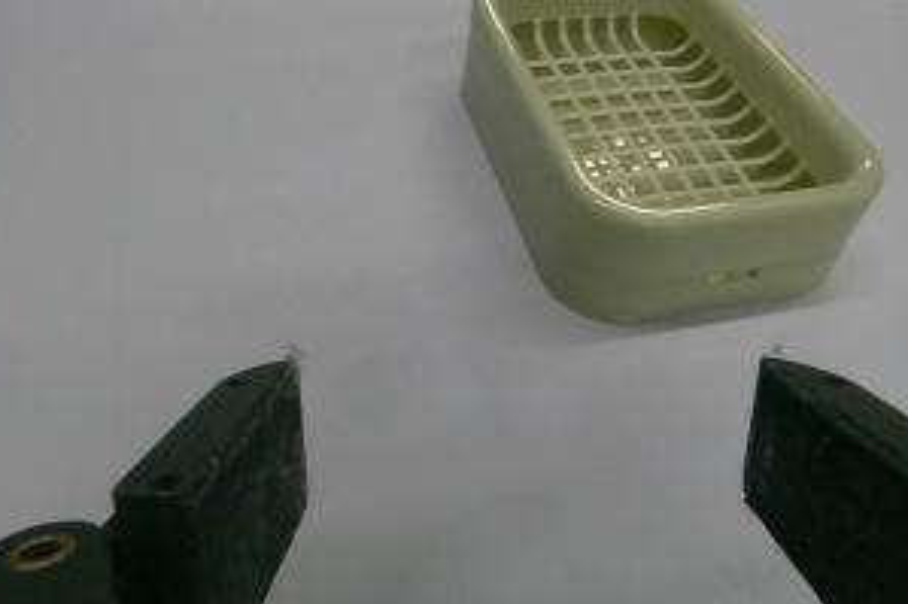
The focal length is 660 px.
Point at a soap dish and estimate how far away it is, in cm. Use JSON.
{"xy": [666, 147], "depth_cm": 18.9}
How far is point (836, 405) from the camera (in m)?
0.083
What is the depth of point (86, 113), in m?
0.210
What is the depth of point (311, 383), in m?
0.154
